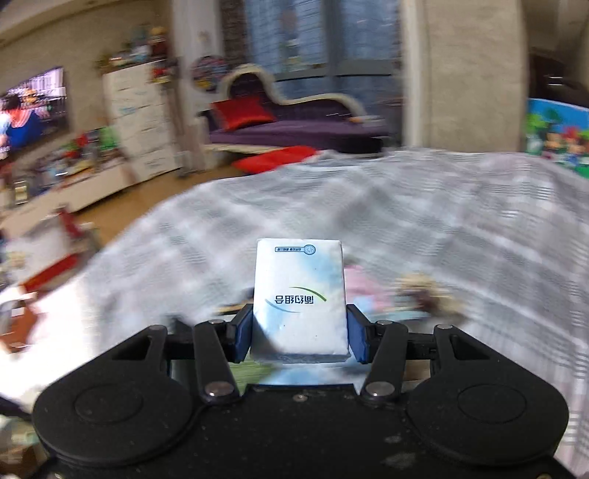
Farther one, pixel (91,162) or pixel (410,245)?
Pixel (91,162)

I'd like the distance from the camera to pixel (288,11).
180.2 cm

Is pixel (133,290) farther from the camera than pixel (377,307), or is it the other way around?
Pixel (133,290)

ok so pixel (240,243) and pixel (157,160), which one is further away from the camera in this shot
Pixel (157,160)

